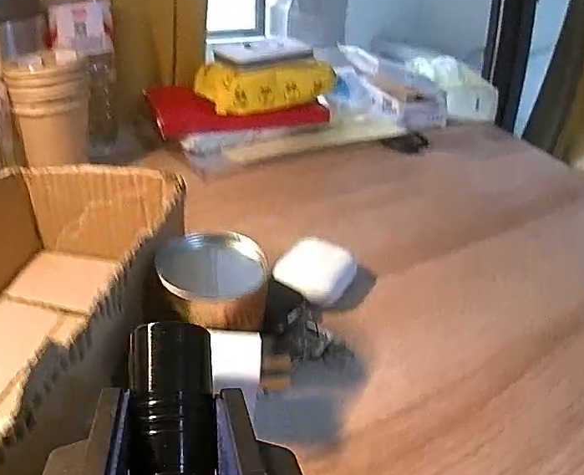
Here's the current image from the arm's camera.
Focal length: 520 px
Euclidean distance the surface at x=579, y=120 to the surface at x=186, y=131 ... 93.8cm
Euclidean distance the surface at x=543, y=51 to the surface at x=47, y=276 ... 119.2cm
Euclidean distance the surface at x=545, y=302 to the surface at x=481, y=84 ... 38.3cm
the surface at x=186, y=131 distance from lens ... 48.6cm
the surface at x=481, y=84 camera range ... 63.7cm
